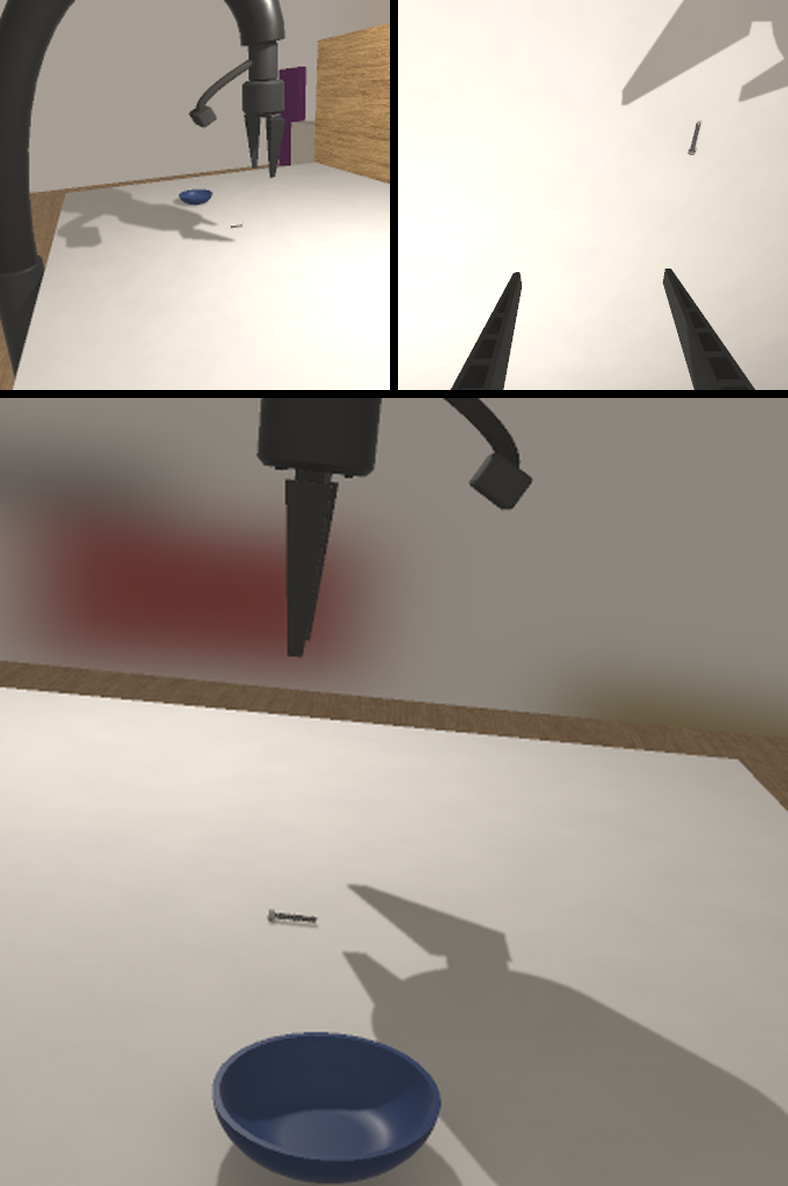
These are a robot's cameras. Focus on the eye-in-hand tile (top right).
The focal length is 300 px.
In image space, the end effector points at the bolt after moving up.
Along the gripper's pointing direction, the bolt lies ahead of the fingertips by 15 cm.
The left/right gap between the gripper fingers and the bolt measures 10 cm to the right.
